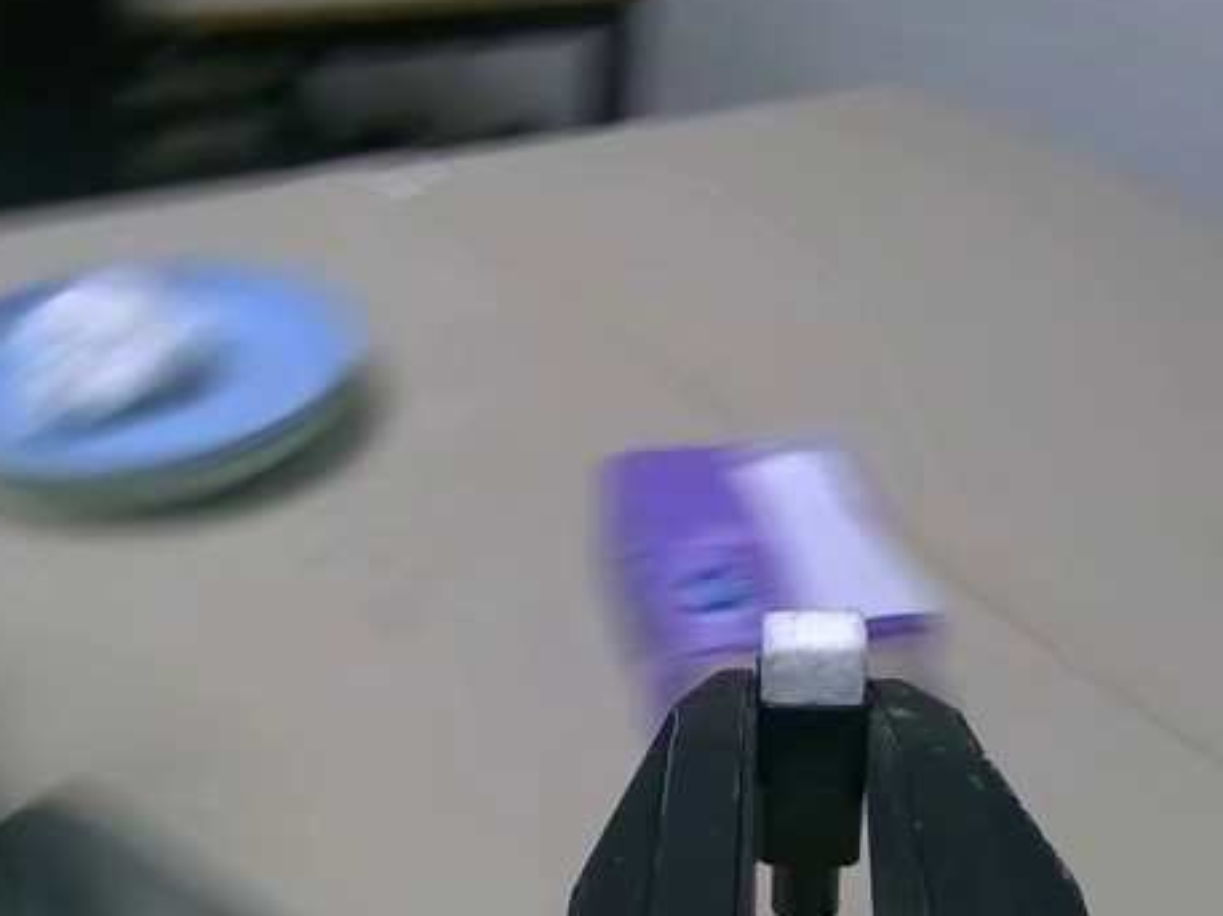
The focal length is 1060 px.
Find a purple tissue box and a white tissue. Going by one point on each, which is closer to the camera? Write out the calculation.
Purple tissue box: pixel (719, 535), depth ≈ 39.6 cm
White tissue: pixel (108, 343), depth ≈ 46.4 cm
Depths: 39.6 < 46.4
Closer to the camera: purple tissue box
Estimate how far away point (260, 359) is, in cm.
52.7
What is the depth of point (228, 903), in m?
0.30
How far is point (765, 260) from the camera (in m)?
0.74
